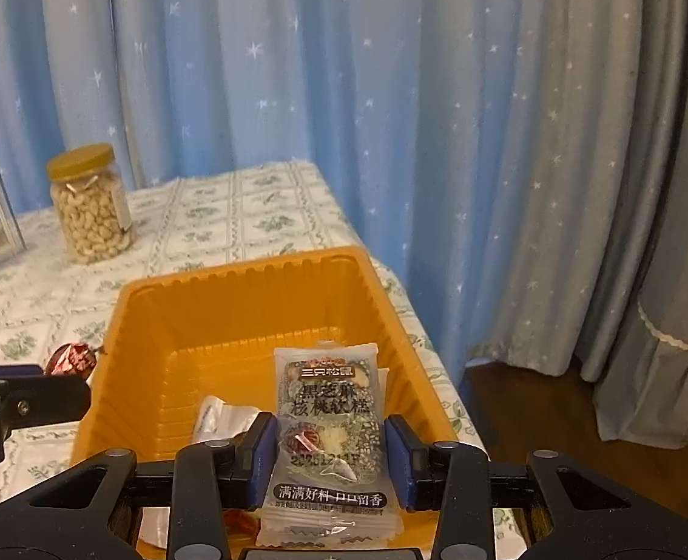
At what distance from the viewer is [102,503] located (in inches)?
2.45

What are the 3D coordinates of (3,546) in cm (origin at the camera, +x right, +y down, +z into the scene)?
(-5.1, 3.8, 4.4)

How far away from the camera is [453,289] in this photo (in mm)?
1042

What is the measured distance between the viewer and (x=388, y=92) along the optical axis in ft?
2.86

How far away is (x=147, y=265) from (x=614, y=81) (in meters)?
1.05

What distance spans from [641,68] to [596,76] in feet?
0.44

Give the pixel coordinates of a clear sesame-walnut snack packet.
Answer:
(327,417)

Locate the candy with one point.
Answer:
[73, 360]

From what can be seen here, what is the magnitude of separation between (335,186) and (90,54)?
56.4 centimetres

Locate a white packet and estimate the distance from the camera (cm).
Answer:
(216, 417), 28.6 cm

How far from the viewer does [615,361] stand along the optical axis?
3.760ft

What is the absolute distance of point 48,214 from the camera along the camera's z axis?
2.338 ft

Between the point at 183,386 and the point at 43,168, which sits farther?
the point at 43,168

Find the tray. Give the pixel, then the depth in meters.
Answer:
(234, 314), 0.386 meters

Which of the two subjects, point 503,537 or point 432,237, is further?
point 432,237

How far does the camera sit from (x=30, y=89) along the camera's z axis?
688 mm

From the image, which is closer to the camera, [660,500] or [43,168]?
[43,168]

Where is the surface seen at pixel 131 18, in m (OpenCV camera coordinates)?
(-0.360, -0.463, 0.635)

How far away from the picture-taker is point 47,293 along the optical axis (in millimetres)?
476

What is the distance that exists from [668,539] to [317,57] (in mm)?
868

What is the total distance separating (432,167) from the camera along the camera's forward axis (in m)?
0.93
